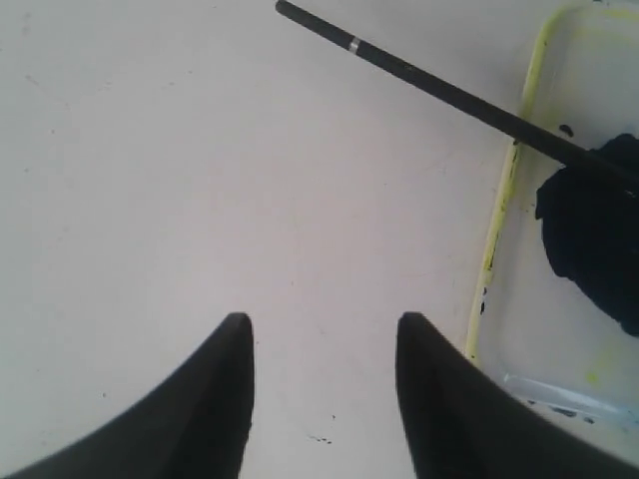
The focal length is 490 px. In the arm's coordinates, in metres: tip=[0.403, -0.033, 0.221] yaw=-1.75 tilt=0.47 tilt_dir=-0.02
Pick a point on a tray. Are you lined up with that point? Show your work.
Tray: at (542, 341)
Spot straight below the gripper: (345, 298)
Gap right in the image: about 0.121 m
Gap up in the image: about -0.025 m
Image right, in the arm's axes = (cos(yaw), sin(yaw)) = (cos(-1.75), sin(-1.75)) = (-0.178, -0.984)
Image up, in the arm's axes = (-sin(yaw), cos(yaw)) = (0.984, -0.178)
Move = gap right * image right + gap up * image up = 0.121 * (-0.178, -0.984) + (-0.025) * (0.984, -0.178) = (-0.046, -0.115) m
New position = tip + move = (0.403, -0.033) + (-0.046, -0.115) = (0.357, -0.148) m
Length of the move = sqrt((-0.046)^2 + (-0.115)^2) = 0.124 m
Lined up (within 0.02 m)? 0.124 >= 0.02, so no
